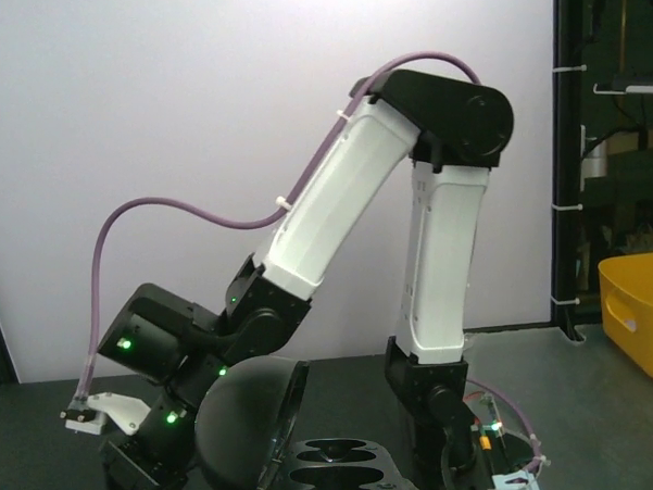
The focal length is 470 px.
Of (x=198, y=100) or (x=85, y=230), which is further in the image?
(x=85, y=230)

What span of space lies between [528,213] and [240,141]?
48.3cm

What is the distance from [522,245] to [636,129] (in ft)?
0.797

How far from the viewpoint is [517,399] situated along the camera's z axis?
622 mm

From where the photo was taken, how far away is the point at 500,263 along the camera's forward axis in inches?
31.11

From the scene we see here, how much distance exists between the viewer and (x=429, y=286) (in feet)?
1.449

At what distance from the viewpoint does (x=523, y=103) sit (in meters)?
0.723

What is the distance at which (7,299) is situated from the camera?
2.812 feet

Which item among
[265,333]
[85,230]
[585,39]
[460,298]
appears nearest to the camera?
[265,333]

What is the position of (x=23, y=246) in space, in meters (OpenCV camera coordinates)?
(-0.528, 0.002, 0.828)

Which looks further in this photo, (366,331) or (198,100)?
(366,331)

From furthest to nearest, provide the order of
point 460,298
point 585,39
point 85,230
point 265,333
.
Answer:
point 85,230 → point 585,39 → point 460,298 → point 265,333

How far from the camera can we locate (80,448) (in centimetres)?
64.6

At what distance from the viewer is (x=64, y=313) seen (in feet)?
2.814

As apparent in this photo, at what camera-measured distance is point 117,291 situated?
2.759ft

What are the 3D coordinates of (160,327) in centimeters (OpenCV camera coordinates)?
(-13.6, 6.8, 39.0)

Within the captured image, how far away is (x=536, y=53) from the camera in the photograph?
702 millimetres

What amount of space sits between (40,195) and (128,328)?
552mm

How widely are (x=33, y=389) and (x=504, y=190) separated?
0.867 m

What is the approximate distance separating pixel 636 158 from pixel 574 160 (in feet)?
0.377

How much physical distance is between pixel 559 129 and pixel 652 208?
0.214 meters

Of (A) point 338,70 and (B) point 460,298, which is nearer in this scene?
(B) point 460,298

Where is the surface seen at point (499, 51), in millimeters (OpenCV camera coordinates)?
(261, -292, 705)
